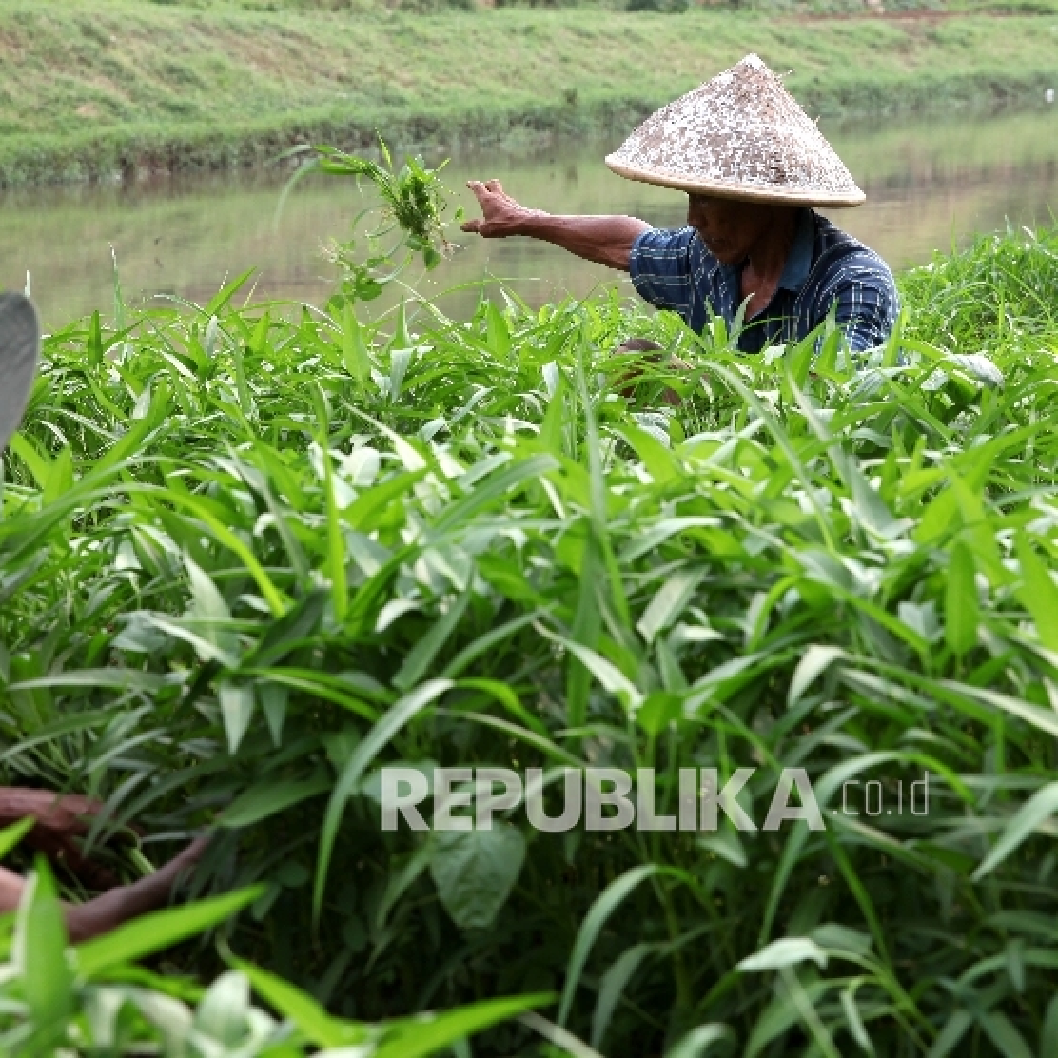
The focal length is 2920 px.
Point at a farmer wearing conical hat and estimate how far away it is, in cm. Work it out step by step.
Pixel: (729, 219)
Edges: (470, 181), (885, 265)
Apparent span = sqrt((885 - 470)^2 + (265 - 181)^2) = 423 px
Real span: about 69.2 cm
Depth = focal length * real span / apparent span = 2920 * 69.2 / 423 = 477.7 cm
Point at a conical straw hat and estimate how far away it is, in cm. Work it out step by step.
Pixel: (739, 145)
Edges: (630, 134), (843, 164)
Apparent span = sqrt((843 - 630)^2 + (164 - 134)^2) = 215 px
Real span: about 34.8 cm
Depth = focal length * real span / apparent span = 2920 * 34.8 / 215 = 472.6 cm
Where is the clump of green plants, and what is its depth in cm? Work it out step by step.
Pixel: (394, 219)
Edges: (379, 137), (381, 295)
Apparent span = sqrt((381 - 379)^2 + (295 - 137)^2) = 158 px
Real span: about 23.7 cm
Depth = focal length * real span / apparent span = 2920 * 23.7 / 158 = 438.0 cm
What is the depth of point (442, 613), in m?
2.98
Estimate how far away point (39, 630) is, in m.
3.35
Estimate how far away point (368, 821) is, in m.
2.97
